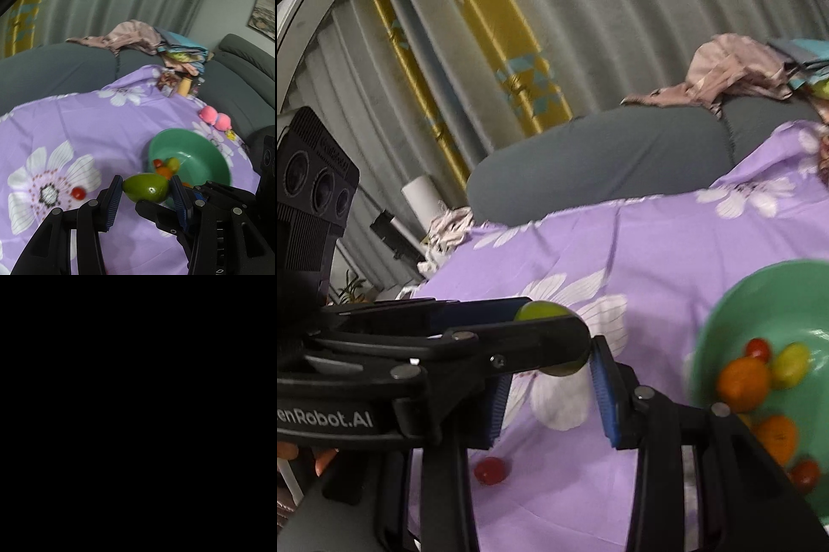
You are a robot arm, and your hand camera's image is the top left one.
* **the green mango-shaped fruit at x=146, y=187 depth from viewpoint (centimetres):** 10.6
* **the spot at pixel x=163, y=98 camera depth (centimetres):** 53.7
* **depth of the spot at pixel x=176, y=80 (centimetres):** 57.8
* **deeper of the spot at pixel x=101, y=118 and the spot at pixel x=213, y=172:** spot at pixel x=101, y=118
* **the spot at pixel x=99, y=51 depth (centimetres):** 47.7
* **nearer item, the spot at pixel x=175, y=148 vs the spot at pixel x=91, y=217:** spot at pixel x=91, y=217
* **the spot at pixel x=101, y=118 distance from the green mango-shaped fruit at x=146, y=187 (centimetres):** 32.8
